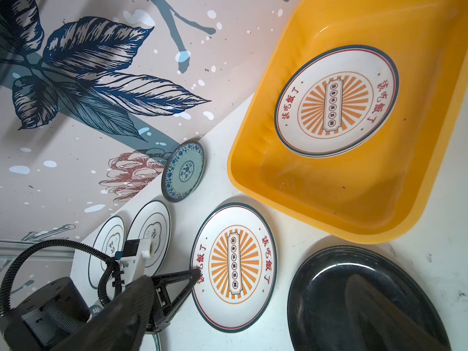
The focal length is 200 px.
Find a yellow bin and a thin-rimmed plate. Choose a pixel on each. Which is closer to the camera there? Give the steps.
Yellow bin: at (359, 193), depth ≈ 26.1 cm
Thin-rimmed plate: at (234, 249), depth ≈ 34.5 cm
Depths: 26.1 < 34.5
Closer to the camera: yellow bin
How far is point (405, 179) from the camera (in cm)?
23.2
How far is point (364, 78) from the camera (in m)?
0.29
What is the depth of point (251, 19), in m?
0.36
